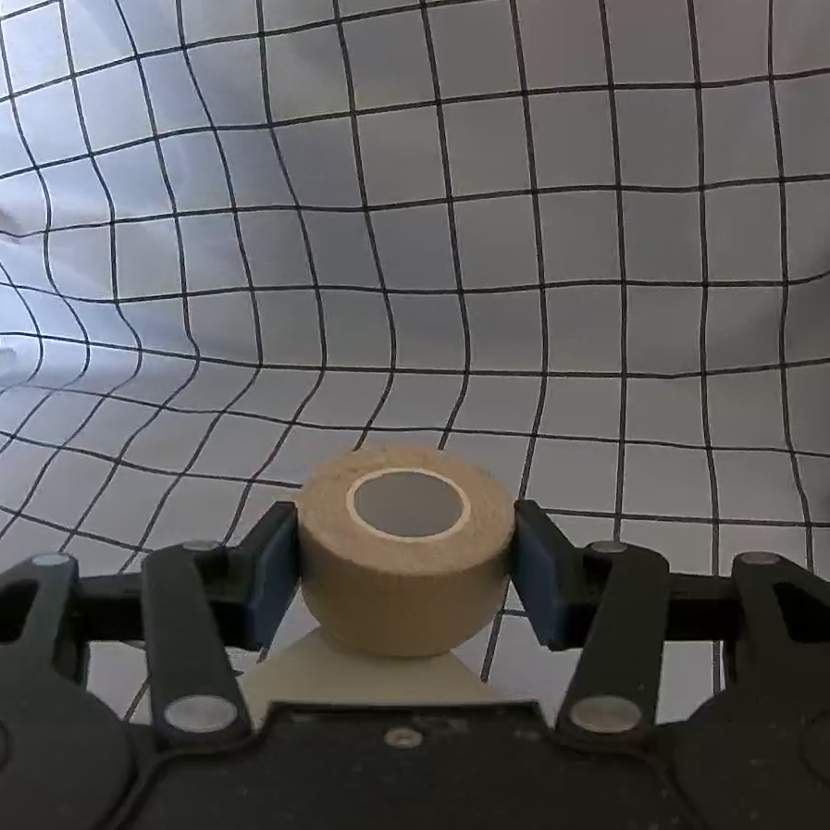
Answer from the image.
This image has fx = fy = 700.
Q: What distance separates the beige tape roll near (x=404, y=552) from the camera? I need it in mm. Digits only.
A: 116
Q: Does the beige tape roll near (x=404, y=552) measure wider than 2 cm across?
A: yes
